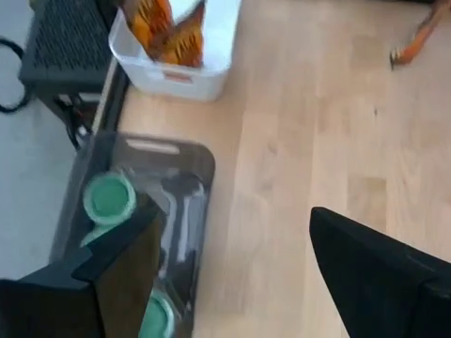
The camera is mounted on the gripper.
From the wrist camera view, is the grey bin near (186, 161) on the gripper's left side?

yep

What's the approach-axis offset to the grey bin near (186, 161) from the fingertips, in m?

0.228 meters

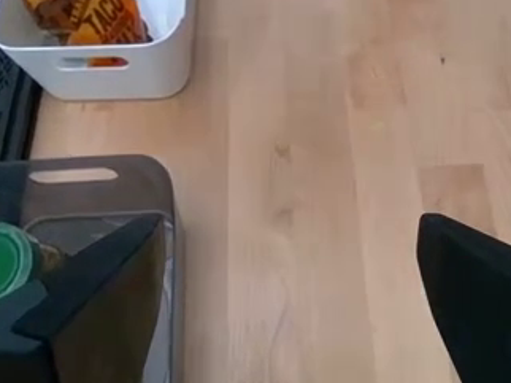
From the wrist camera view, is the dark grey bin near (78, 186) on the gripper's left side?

yep

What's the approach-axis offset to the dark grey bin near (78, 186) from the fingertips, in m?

0.214 meters

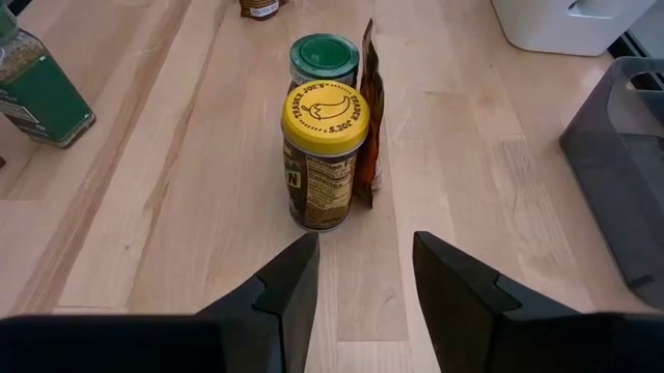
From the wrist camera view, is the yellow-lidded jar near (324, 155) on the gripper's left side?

yep

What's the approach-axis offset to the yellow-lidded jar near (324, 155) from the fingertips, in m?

0.081 meters

